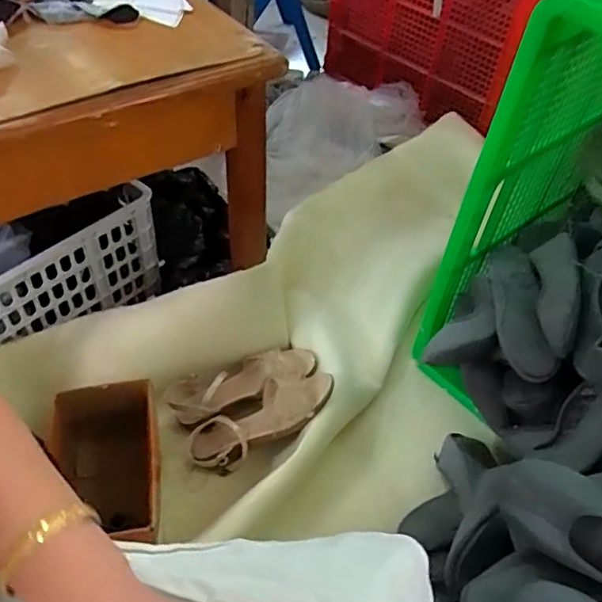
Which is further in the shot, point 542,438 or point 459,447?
point 459,447

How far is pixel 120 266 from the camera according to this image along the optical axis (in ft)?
3.329

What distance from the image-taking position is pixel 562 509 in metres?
0.620

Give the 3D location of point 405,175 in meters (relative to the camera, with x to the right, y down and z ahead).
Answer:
(0.250, -0.302, 1.394)

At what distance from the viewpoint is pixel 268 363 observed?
3.199ft

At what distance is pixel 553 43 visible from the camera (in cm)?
66.2

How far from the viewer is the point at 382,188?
1.390m

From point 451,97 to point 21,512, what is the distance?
58.10 inches

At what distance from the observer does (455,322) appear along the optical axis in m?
0.845

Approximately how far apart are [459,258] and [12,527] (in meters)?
0.759

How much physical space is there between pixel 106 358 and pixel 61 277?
14.9 centimetres

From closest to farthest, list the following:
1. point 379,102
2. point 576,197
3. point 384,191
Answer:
point 576,197
point 384,191
point 379,102

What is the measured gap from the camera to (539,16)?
24.18 inches

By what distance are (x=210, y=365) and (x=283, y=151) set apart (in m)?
0.615

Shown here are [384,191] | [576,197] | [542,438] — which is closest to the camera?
[542,438]

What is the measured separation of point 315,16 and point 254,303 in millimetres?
1521

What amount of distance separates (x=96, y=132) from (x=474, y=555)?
65.8 centimetres

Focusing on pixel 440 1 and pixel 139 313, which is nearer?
pixel 139 313

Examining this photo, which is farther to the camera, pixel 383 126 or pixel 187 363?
pixel 383 126

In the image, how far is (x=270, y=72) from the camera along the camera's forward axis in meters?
0.664

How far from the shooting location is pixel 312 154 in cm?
138.9

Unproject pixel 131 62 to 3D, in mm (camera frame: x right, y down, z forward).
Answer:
(-209, -292, 713)

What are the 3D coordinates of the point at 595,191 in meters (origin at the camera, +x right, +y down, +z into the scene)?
(0.470, -0.175, 0.926)
